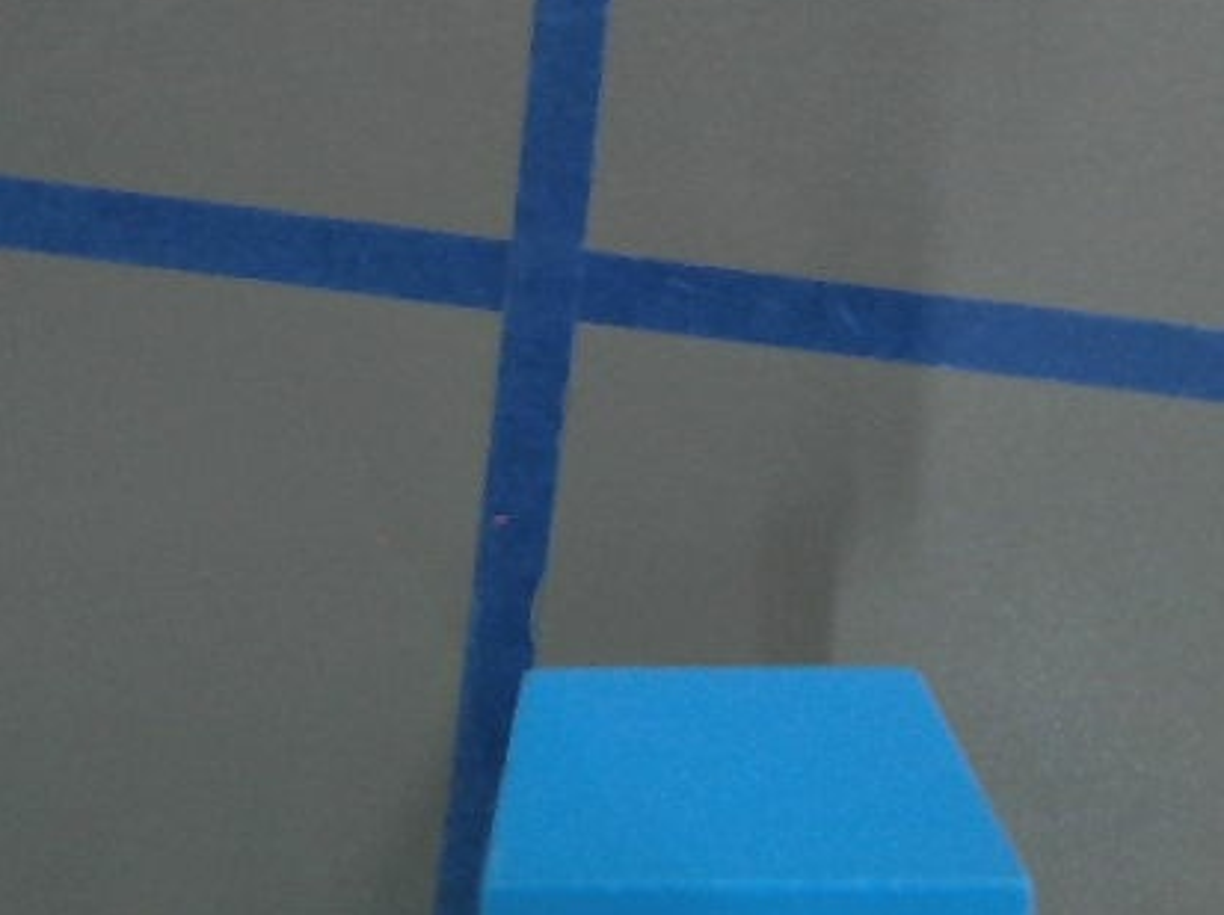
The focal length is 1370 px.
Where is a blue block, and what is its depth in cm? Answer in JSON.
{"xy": [703, 818], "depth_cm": 12.8}
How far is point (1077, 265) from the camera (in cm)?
18.8
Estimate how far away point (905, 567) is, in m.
0.192
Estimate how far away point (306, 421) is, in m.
0.193
